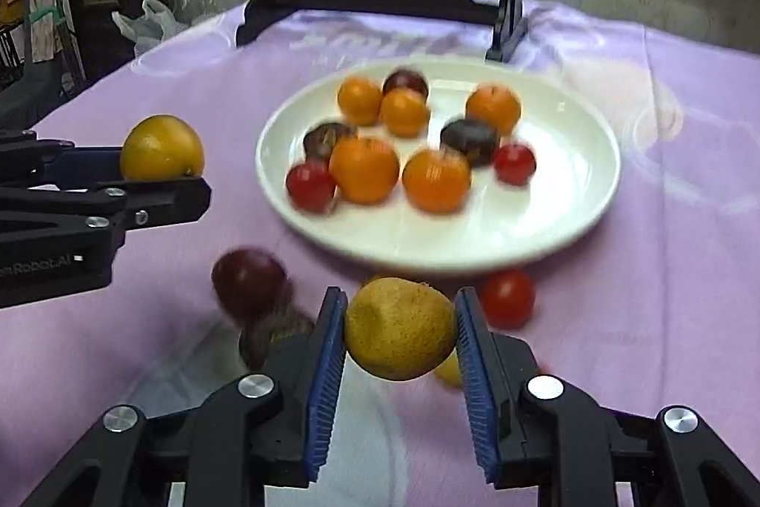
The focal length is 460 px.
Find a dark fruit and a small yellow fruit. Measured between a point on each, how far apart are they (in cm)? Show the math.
Dark fruit: pixel (471, 137), depth ≈ 32.3 cm
Small yellow fruit: pixel (401, 327), depth ≈ 10.7 cm
Difference across the image ≈ 8.5 cm
Depth difference = 32.3 - 10.7 = 21.6 cm
Distance = √(difference across the image² + depth difference²) = √(8.5² + 21.6²) = 23.2 cm
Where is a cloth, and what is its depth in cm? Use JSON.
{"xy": [747, 284], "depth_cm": 22.7}
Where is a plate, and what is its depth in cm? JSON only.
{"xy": [500, 227], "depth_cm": 28.3}
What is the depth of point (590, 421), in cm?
6.6
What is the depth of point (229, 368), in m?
0.217
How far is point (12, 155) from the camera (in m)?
0.139
